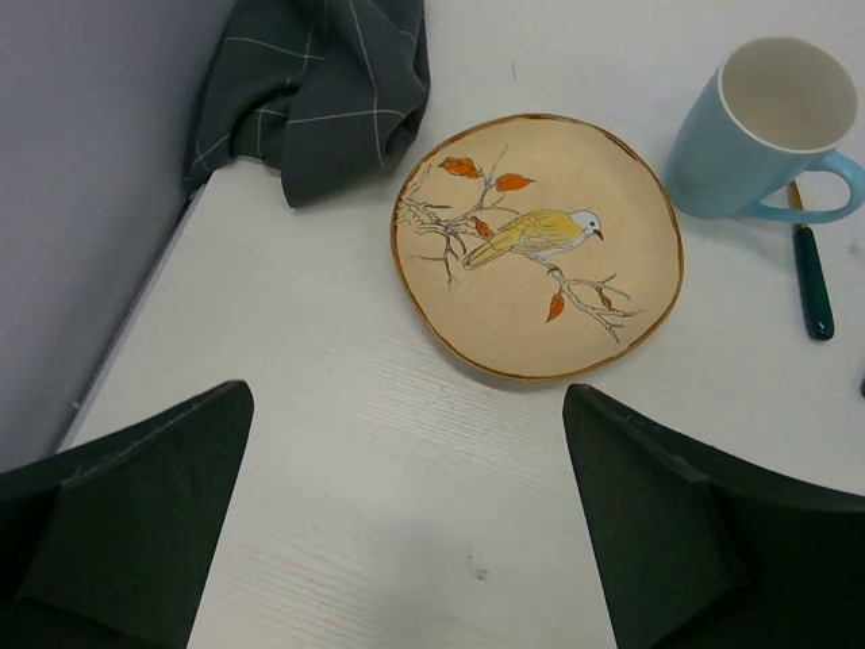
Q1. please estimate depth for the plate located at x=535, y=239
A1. ~0.375 m

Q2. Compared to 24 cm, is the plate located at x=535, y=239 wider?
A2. no

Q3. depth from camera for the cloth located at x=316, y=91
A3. ~0.366 m

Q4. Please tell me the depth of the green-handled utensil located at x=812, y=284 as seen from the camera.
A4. ~0.362 m

